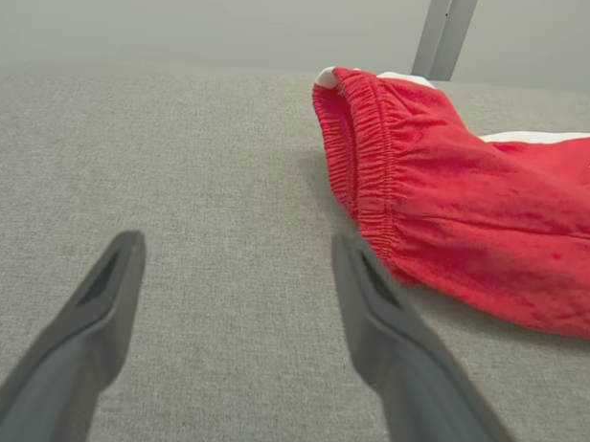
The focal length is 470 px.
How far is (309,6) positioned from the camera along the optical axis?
75.3 centimetres

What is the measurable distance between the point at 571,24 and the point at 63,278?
893 millimetres

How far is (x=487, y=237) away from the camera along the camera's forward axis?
223 mm

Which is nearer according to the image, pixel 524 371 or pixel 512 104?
pixel 524 371

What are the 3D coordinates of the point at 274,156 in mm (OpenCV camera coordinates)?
(-15, -46, 334)

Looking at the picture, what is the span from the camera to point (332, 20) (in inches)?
30.40

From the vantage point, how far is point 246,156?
1.082ft

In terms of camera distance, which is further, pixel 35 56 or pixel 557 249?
pixel 35 56

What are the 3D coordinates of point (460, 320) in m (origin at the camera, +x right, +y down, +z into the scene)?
(0.080, 0.049, 0.244)

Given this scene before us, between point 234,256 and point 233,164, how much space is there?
0.297ft

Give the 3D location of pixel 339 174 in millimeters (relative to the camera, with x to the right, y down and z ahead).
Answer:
(25, -27, 277)

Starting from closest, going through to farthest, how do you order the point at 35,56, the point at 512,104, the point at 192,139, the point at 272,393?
the point at 272,393
the point at 192,139
the point at 512,104
the point at 35,56

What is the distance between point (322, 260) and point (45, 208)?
0.542 ft

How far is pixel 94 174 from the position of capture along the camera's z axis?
0.290 metres

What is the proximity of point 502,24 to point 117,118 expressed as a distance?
0.699 meters

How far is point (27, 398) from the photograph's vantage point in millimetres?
62

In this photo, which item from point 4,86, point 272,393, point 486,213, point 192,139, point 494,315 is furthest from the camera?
point 4,86

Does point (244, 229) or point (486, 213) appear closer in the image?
point (486, 213)

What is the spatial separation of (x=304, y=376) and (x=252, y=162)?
16.3 centimetres

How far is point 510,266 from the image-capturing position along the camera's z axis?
0.737ft

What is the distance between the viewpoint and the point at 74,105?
0.372m

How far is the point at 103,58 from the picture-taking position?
759 millimetres

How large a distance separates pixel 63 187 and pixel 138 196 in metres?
0.050
